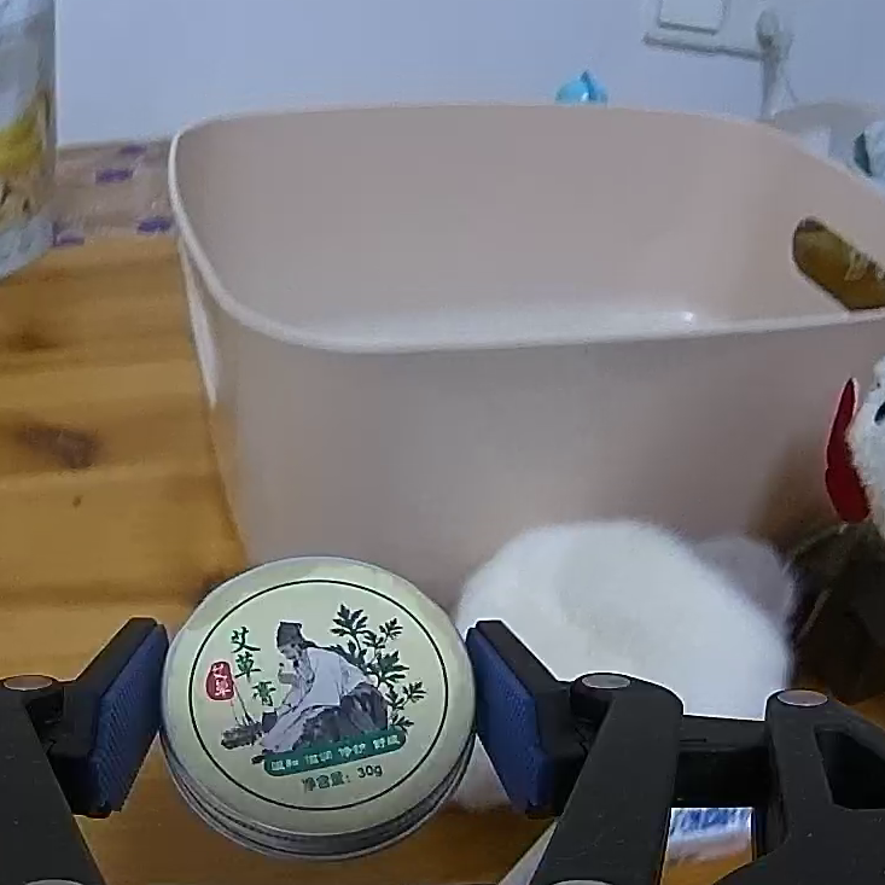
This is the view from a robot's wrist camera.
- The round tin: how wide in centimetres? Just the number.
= 4.7
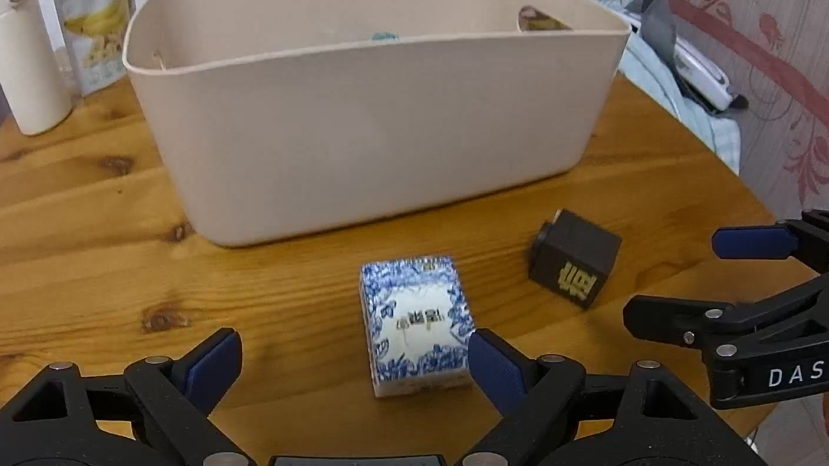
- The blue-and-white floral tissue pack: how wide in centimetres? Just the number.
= 4.8
